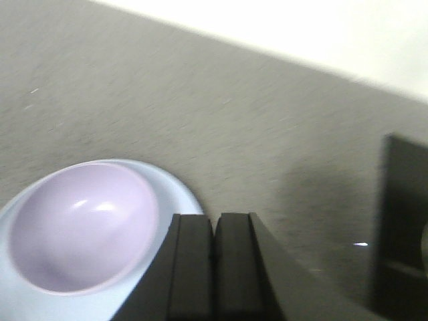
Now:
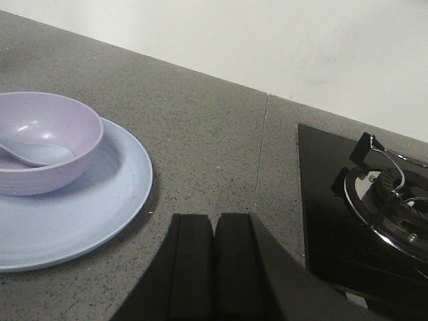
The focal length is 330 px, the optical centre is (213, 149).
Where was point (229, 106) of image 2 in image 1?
[298, 115]
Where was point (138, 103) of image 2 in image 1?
[197, 125]
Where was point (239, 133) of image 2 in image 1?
[307, 159]
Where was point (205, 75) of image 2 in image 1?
[273, 63]
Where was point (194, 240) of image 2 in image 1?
on the gripper
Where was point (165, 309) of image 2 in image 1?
on the gripper
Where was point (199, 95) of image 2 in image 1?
[264, 100]
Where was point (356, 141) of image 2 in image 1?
out of view
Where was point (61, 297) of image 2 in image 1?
out of view
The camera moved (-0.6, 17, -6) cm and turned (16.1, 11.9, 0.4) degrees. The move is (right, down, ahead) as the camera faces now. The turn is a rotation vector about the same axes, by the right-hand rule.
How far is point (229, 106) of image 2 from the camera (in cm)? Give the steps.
Same point in image 1: (298, 115)
Lens distortion: small
With the camera's turn undone = (298, 115) rotated by (-16.1, -11.9, -0.4) degrees = (228, 208)
Parallax in y = 208 - 106 = 102 px
Pixels from centre = 208 - 149 = 59 px
Depth = (focal length * move down - pixels from centre * move ahead) / parallax = (330 * 17 - 59 * (-6)) / 102 = (5610 - (-354)) / 102 = 5964 / 102 = 58.5 cm
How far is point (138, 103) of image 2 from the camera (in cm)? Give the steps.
Same point in image 1: (197, 125)
Lens distortion: small
With the camera's turn undone = (197, 125) rotated by (-16.1, -11.9, -0.4) degrees = (125, 220)
Parallax in y = 220 - 103 = 117 px
Pixels from centre = 220 - 149 = 71 px
Depth = (focal length * move down - pixels from centre * move ahead) / parallax = (330 * 17 - 71 * (-6)) / 117 = (5610 - (-426)) / 117 = 6036 / 117 = 51.6 cm
